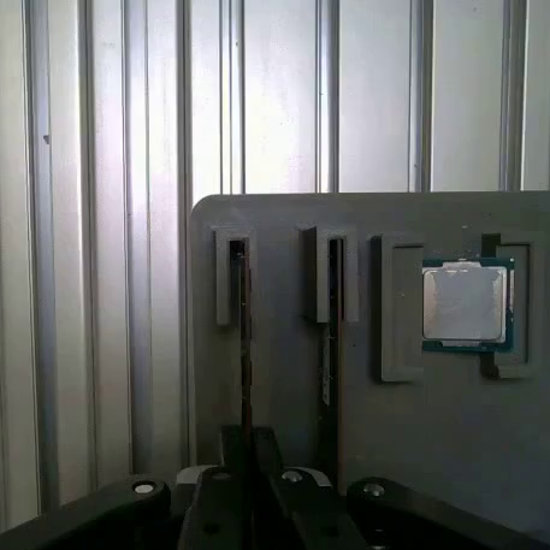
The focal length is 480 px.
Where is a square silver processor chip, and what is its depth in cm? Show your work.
Location: (465, 291)
Endpoints: (465, 261), (465, 346)
Size in the image = 346 - 261 = 85 px
True size ≈ 3.3 cm
Depth = focal length × true size / size in the image = 480 × 3.3 / 85 = 18.6 cm
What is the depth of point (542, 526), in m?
0.199
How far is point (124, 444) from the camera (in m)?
0.200
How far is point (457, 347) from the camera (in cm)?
18.8
